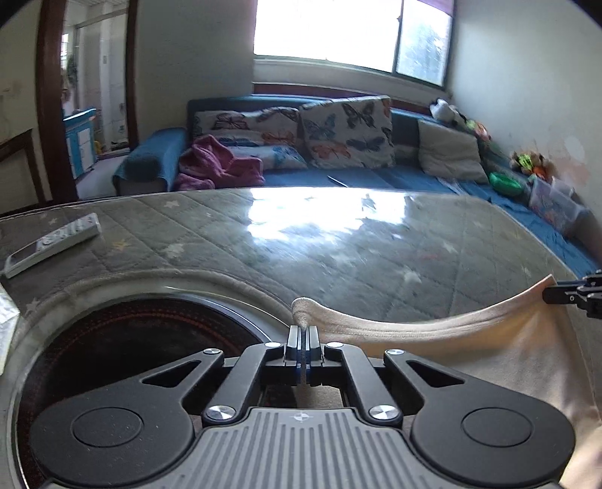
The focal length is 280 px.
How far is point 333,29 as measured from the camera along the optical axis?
72.44 inches

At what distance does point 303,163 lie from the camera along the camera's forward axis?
1.423m

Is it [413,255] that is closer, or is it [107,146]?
[413,255]

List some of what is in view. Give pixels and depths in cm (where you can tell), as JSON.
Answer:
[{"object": "cream garment", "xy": [470, 346], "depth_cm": 18.1}, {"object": "remote control", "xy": [52, 243]}]

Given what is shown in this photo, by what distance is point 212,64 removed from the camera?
1.330 metres

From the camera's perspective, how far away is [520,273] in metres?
0.300

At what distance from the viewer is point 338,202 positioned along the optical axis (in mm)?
390

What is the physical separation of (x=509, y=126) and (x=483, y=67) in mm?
681

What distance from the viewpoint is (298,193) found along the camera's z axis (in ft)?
1.321

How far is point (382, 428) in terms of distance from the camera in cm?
5.5

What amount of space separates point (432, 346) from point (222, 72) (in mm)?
1841

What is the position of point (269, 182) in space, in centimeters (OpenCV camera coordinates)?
(-15.4, -37.9, 123.7)

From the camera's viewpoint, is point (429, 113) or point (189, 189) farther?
point (429, 113)

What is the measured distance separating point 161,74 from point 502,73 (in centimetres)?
271.4

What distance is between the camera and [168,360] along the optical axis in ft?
0.577

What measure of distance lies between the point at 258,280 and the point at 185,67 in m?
1.753

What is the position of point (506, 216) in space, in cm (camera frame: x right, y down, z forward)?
(42.5, -10.2, 45.9)

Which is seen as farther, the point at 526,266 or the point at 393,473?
the point at 526,266
